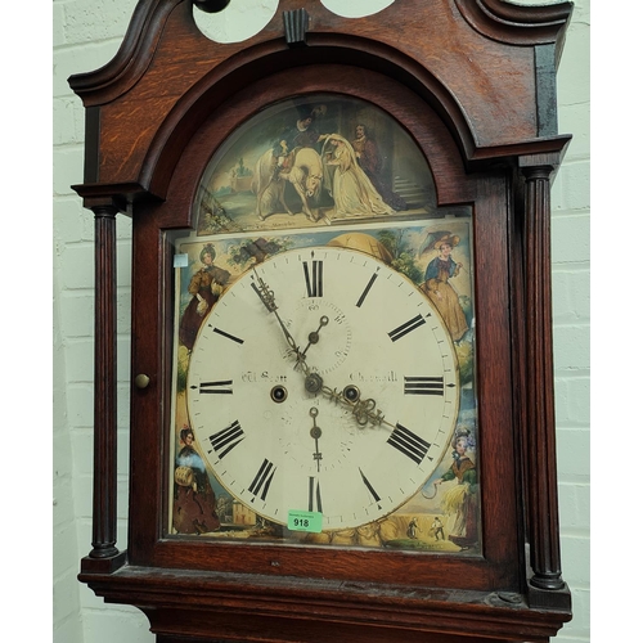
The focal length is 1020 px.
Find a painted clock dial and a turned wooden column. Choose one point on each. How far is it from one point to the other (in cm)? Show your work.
Painted clock dial: pixel (323, 389), depth: about 118.1 cm
Turned wooden column: pixel (539, 378), depth: about 108.3 cm
Gap in the image plane: about 23.0 cm
Depth gap = 118.1 - 108.3 = 9.8 cm
Straight-line distance = sqrt(gap in the image plane^2 + depth gap^2) = sqrt(23.0^2 + 9.8^2) = 25.0 cm
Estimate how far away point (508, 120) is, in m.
1.11
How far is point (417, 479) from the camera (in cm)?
114.2
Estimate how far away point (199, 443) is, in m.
1.22
